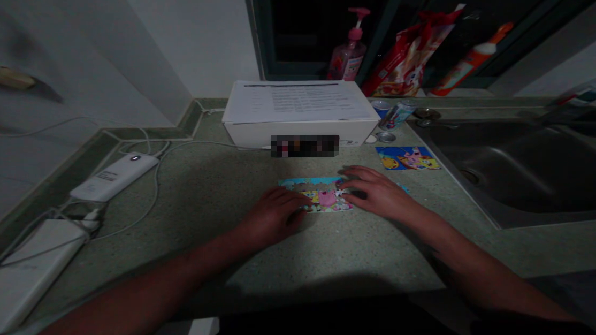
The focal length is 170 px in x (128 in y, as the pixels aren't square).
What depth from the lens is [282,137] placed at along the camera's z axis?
1.368 ft

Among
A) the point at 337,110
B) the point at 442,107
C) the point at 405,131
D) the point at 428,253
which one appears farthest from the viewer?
the point at 442,107

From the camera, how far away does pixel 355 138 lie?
1.434ft

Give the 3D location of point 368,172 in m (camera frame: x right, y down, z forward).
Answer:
(0.145, 0.013, 0.335)

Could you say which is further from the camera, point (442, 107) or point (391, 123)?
point (442, 107)

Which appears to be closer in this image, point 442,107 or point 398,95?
point 398,95

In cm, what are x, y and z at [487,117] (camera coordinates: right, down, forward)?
(70.1, -24.4, 58.0)

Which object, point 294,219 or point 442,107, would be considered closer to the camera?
point 294,219

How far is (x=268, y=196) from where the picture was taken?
30.8 centimetres

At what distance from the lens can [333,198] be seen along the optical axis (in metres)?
0.367

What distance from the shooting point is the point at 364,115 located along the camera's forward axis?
36.4cm

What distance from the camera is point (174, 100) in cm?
41.7

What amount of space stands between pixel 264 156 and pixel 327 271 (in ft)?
1.103

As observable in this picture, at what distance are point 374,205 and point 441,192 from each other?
0.727 ft

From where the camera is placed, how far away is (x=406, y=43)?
0.421m

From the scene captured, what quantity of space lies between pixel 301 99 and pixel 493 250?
0.566 meters

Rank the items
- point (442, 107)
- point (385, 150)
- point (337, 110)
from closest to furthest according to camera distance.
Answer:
point (337, 110) < point (385, 150) < point (442, 107)

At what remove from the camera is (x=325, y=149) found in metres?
0.413

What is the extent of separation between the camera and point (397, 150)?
0.464 metres

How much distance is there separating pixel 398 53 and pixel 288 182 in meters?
0.552

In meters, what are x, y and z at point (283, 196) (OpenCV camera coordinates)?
(-0.026, 0.068, 0.306)

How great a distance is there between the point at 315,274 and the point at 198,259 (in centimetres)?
18.6

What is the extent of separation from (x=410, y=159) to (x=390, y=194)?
0.746 ft
